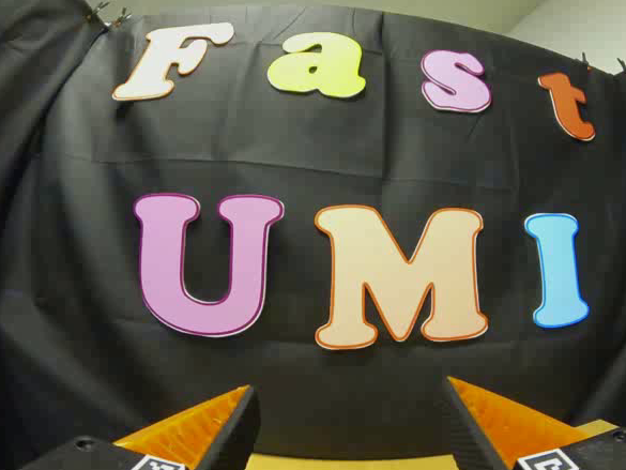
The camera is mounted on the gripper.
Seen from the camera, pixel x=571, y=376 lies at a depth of 53.6 cm.
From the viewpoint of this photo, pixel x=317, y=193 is 64.0 cm away.
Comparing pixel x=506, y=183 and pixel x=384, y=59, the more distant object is pixel x=384, y=59.
